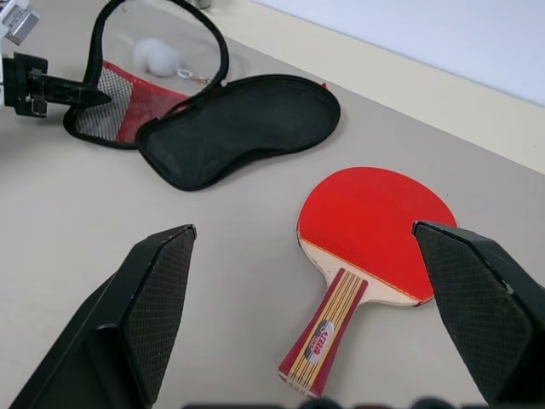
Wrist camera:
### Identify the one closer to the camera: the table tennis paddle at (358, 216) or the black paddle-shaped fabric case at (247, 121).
The table tennis paddle

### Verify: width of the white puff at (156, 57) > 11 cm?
No

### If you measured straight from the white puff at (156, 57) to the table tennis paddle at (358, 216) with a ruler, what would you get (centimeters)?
35.5 cm

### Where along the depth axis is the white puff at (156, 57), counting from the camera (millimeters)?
466 mm

